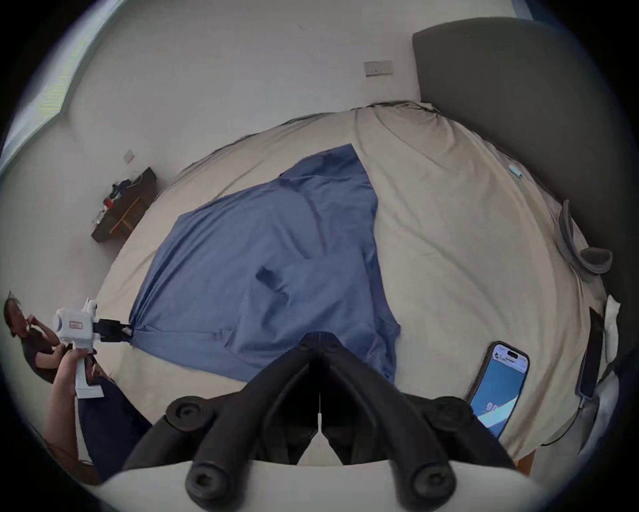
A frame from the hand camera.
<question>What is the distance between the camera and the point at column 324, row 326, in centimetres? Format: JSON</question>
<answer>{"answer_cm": 22.7}</answer>
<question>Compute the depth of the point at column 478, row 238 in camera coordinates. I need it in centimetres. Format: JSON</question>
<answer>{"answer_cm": 24.4}</answer>
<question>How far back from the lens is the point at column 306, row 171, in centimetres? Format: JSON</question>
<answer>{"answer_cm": 44.1}</answer>
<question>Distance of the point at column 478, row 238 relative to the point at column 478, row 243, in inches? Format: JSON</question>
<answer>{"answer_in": 0.4}</answer>
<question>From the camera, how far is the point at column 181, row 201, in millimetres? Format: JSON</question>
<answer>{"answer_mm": 714}</answer>
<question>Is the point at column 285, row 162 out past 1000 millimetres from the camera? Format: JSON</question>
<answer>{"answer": false}</answer>
